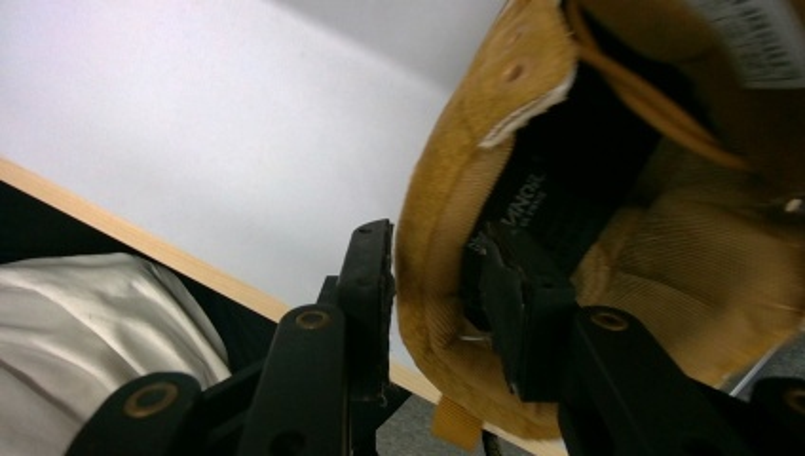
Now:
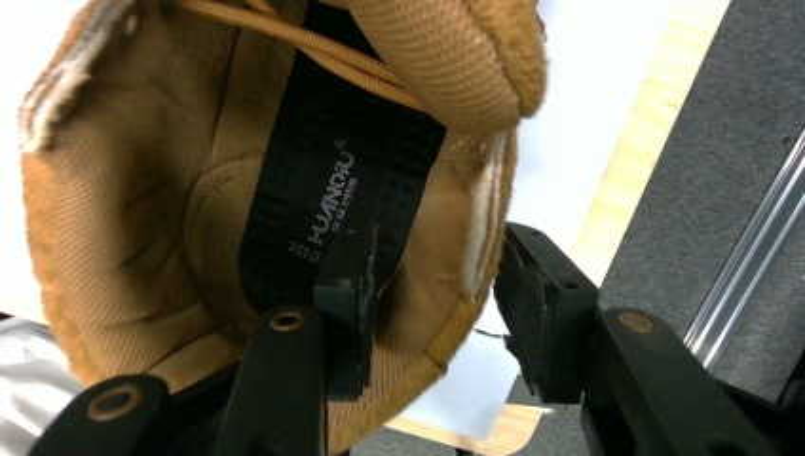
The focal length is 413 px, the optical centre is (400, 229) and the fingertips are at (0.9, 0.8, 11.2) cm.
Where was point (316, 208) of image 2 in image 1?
[502, 212]
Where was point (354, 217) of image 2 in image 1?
[533, 228]
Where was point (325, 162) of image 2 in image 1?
[517, 173]
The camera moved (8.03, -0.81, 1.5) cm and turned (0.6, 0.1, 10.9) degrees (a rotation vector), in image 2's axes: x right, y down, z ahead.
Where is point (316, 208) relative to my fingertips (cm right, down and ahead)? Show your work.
In image 1: (502, 212)
Lens distortion: small
Corrected for the turn = (502, 212) rotated by (-0.6, -0.1, -10.9) degrees = (497, 197)
Parallax in x = 497 - 316 = 181 px
Pixels from centre = 497 - 400 = 97 px
Depth = (focal length × move right - pixels from centre × move ahead) / parallax = (413 × 8.03 - 97 × 1.5) / 181 = (3316.39 - 145.5) / 181 = 3170.89 / 181 = 17.5 cm
Right of the camera = (x - centre x) × depth / focal length = (316 - 400) × 17.5 / 413 = -3.6 cm
Down from the camera = (y - centre y) × depth / focal length = (208 - 229) × 17.5 / 413 = -0.9 cm
From the fingertips = (right, down, depth) - fingertips = (-3.6, -0.9, 17.5) - (0.9, 0.8, 11.2) = (-4.5, -1.7, 6.3) cm
If I closed now, would that point be between the fingertips? no
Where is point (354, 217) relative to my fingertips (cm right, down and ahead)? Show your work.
In image 1: (533, 228)
Lens distortion: small
Corrected for the turn = (533, 228) rotated by (-0.6, -0.1, -10.9) degrees = (530, 207)
Parallax in x = 530 - 354 = 176 px
Pixels from centre = 530 - 400 = 130 px
Depth = (focal length × move right - pixels from centre × move ahead) / parallax = (413 × 8.03 - 130 × 1.5) / 176 = (3316.39 - 195) / 176 = 3121.39 / 176 = 17.7 cm
Right of the camera = (x - centre x) × depth / focal length = (354 - 400) × 17.7 / 413 = -2.0 cm
Down from the camera = (y - centre y) × depth / focal length = (217 - 229) × 17.7 / 413 = -0.5 cm
From the fingertips = (right, down, depth) - fingertips = (-2.0, -0.5, 17.7) - (0.9, 0.8, 11.2) = (-2.9, -1.3, 6.5) cm
If I closed now, would that point be between the fingertips? no
